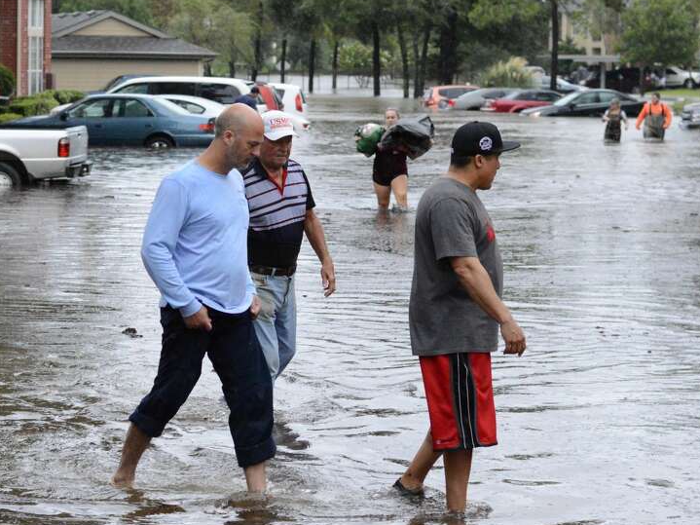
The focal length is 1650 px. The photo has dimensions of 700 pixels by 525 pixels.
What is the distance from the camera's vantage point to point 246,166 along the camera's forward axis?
24.7 ft

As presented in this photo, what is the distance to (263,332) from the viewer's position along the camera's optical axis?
835 centimetres

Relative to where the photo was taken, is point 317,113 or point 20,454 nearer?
point 20,454

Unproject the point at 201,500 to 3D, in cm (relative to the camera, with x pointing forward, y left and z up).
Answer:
(714, 65, -103)

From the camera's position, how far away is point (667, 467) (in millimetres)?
7848

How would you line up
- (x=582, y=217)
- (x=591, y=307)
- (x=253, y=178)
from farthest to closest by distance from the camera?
(x=582, y=217) → (x=591, y=307) → (x=253, y=178)

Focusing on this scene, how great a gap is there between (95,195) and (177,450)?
16.0 m

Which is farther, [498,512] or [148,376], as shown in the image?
[148,376]

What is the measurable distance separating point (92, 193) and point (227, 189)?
17352 millimetres

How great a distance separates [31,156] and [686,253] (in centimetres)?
1108

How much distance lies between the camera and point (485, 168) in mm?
6860

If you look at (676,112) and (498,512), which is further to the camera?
(676,112)

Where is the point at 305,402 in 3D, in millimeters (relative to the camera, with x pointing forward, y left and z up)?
(9317, 254, -794)

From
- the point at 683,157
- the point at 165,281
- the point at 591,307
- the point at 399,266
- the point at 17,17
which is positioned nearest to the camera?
the point at 165,281

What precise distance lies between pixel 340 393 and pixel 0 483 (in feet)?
9.20

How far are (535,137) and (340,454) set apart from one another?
3826 centimetres

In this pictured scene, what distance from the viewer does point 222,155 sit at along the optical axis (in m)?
6.93

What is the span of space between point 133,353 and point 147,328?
1.05 m

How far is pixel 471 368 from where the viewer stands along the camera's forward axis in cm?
683

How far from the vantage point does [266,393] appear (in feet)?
23.3

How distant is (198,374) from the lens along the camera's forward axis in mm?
7120

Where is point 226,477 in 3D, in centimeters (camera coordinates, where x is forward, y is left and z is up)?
(756, 57, -99)

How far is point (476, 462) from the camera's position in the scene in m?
8.02
